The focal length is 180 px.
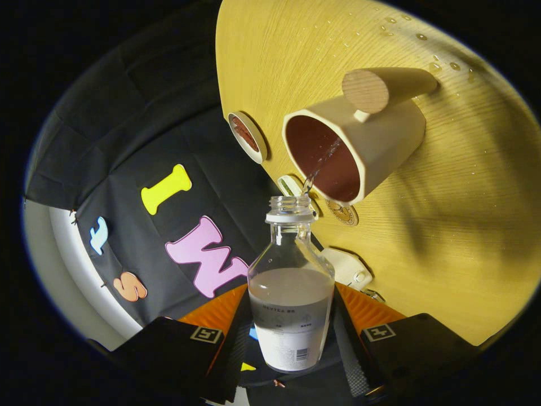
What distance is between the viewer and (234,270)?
29.87 inches

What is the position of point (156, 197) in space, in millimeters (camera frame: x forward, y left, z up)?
(808, 578, 37)

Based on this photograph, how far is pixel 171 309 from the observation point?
708 mm

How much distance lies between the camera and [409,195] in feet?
0.558

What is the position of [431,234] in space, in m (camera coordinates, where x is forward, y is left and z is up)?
(0.161, -0.199, -0.044)

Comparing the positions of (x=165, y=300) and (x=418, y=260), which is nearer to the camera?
(x=418, y=260)

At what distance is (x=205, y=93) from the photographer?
0.815 metres

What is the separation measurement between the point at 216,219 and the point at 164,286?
501 mm

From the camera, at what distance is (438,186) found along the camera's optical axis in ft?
0.406

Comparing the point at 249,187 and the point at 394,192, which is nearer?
the point at 394,192

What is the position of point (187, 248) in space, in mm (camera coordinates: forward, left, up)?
(769, 390, -232)

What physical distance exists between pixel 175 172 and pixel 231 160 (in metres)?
0.300

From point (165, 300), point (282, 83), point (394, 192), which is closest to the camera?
point (394, 192)

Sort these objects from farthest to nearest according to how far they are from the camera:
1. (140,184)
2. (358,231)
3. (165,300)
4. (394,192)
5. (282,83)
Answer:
1. (140,184)
2. (165,300)
3. (358,231)
4. (282,83)
5. (394,192)

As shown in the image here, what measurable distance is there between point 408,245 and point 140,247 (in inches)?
42.01

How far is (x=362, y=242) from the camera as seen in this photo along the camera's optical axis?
0.357 m

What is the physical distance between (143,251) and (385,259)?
1.012 metres

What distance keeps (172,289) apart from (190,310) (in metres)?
0.151

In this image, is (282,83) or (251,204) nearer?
(282,83)

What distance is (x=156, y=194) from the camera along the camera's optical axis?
0.811 meters

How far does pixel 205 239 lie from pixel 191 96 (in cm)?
86.3

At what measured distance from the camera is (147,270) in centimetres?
74.1

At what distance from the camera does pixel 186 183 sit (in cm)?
82.5
